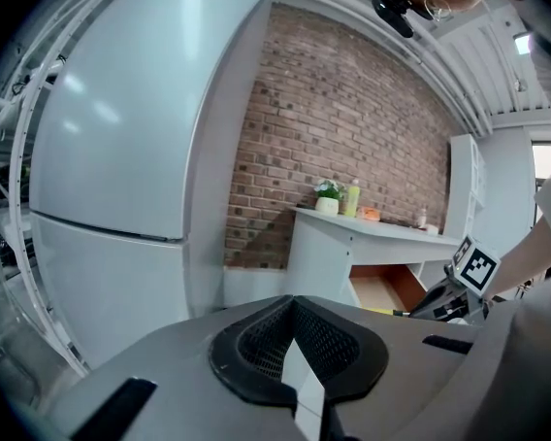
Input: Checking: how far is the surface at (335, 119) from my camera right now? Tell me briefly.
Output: 766 millimetres, roughly.
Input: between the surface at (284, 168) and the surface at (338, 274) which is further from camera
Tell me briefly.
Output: It's the surface at (284, 168).
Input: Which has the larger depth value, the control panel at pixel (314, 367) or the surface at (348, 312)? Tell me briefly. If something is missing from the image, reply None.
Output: None
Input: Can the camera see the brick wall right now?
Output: yes
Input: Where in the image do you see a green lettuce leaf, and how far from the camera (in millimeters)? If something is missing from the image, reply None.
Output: None
